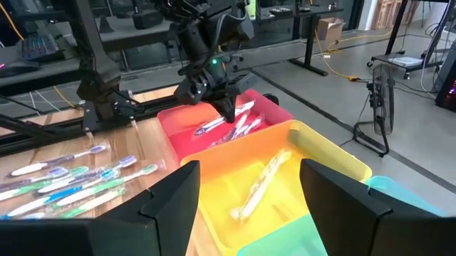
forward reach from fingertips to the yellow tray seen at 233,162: 30 centimetres.
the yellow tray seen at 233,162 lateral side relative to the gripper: Left.
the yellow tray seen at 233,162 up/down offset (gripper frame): Down by 16 centimetres.
